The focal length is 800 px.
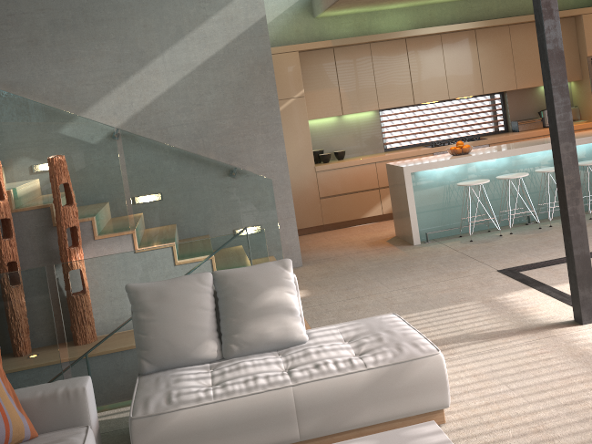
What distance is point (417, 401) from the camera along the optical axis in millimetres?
4167

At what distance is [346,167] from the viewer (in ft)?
36.0

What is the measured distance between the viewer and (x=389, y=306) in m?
6.72

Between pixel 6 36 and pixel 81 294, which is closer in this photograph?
pixel 81 294

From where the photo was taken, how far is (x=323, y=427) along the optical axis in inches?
162

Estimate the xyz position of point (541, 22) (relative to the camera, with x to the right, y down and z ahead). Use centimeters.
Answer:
(164, -133, 518)

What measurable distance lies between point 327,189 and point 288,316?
251 inches

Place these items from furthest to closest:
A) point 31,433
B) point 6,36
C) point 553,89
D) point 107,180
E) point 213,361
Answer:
point 6,36, point 107,180, point 553,89, point 213,361, point 31,433

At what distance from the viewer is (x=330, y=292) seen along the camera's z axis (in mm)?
7556

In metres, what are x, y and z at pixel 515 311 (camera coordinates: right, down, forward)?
(1.64, 0.67, 6.01)

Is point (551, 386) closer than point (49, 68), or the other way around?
point (551, 386)

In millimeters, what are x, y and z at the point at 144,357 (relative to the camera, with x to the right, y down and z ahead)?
(-829, 738, 4610)

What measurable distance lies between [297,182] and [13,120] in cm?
455

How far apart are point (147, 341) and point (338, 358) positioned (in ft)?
3.55

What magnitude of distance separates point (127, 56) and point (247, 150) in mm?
1599

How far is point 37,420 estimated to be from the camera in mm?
3981

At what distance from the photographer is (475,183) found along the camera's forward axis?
8.75m

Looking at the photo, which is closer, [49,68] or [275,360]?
[275,360]

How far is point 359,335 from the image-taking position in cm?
471

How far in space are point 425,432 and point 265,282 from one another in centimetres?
145

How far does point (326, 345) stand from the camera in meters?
4.61

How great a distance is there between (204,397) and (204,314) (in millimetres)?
669

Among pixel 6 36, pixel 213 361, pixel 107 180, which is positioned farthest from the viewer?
pixel 6 36
